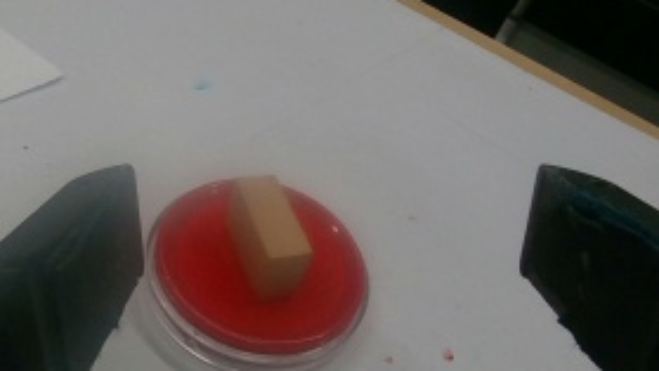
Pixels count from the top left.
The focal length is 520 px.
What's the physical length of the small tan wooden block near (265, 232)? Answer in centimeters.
Around 4.1cm

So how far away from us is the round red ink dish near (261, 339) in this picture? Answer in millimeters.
Around 156mm

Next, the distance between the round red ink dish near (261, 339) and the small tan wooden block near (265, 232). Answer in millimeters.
Around 32mm

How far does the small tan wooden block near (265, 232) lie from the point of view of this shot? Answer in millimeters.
Around 159mm

